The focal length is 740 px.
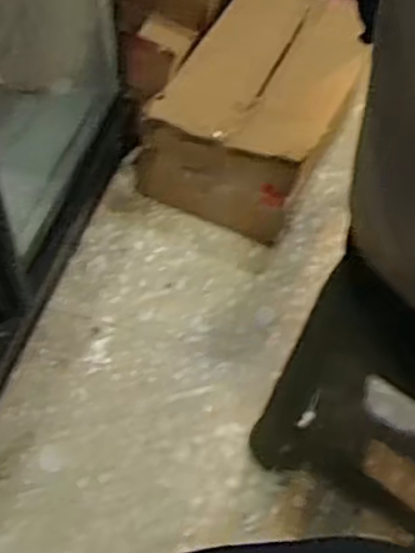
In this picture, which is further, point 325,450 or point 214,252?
point 214,252

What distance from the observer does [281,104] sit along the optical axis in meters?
1.330

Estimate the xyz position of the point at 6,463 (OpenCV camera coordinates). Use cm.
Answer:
(-30.1, 28.1, 119.3)

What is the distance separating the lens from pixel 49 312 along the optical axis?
4.265 feet

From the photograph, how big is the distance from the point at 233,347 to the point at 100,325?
0.232 meters

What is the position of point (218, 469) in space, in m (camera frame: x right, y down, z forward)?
(0.020, 0.298, 1.192)

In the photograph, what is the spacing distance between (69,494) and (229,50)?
825mm

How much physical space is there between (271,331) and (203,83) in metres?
0.464

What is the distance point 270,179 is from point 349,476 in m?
0.517

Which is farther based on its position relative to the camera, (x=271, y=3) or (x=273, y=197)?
(x=271, y=3)

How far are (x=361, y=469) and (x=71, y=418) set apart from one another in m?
0.475

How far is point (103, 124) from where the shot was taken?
4.371ft

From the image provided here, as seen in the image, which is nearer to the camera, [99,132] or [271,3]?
[99,132]

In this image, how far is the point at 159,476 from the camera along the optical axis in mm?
1198

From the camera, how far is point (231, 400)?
125.5 cm

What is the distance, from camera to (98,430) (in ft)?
4.030

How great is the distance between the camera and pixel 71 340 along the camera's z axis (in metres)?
1.287

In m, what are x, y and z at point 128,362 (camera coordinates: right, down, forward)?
(-0.130, 0.142, 1.286)

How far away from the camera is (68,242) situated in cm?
131.8

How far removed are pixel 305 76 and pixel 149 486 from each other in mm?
779

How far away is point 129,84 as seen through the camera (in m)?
1.334
